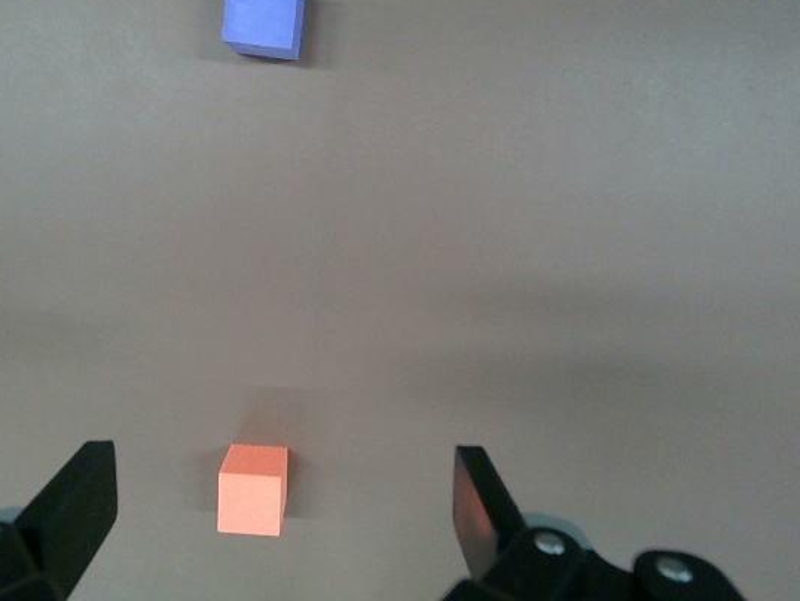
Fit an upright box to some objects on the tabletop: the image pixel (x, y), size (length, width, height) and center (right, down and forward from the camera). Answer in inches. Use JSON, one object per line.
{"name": "orange cube", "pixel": [252, 478], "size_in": [2.6, 2.5, 2.3], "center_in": [-5.7, 7.3, 22.9]}

